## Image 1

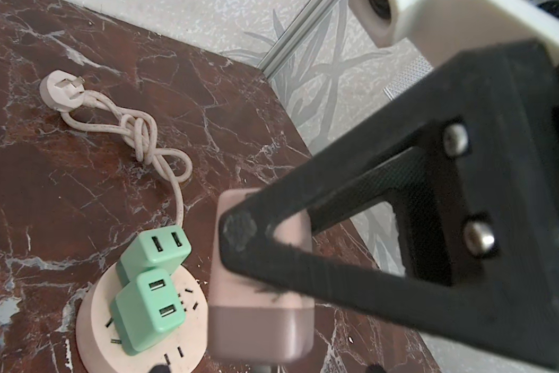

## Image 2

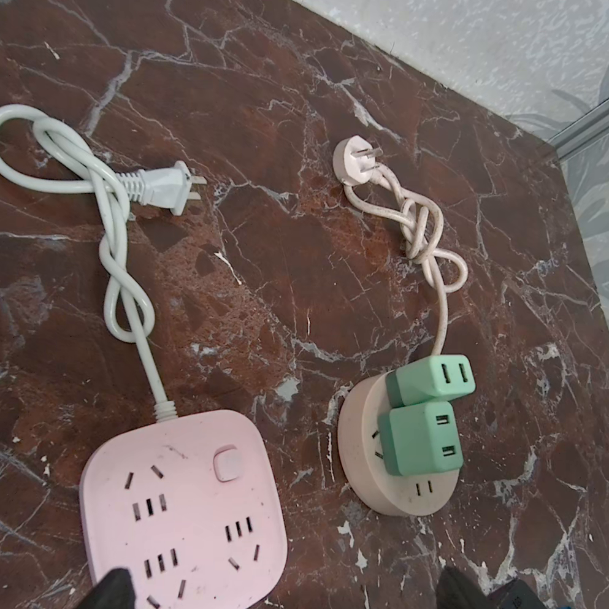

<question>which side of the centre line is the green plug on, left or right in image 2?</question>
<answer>right</answer>
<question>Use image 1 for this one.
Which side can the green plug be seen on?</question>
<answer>left</answer>
